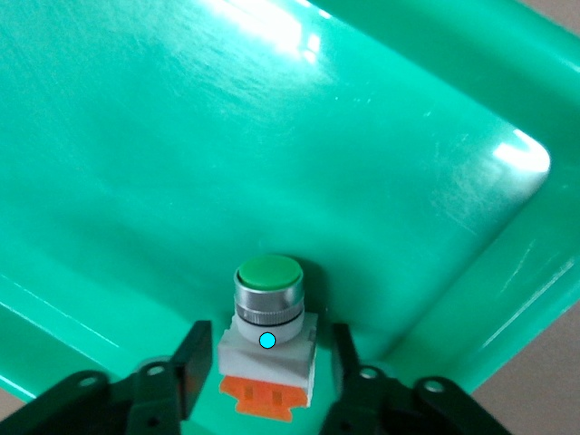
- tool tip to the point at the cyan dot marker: 0.03m
